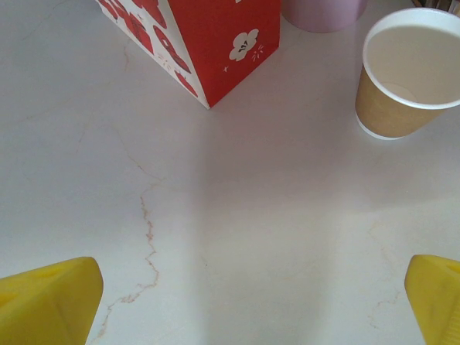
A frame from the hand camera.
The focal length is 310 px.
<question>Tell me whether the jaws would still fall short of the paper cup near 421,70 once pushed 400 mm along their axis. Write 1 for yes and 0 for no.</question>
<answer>0</answer>
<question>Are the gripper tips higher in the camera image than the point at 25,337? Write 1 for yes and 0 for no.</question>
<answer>1</answer>
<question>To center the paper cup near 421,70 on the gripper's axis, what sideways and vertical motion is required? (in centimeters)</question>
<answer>15 cm to the right / 3 cm up</answer>
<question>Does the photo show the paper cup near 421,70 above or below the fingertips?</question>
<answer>above</answer>
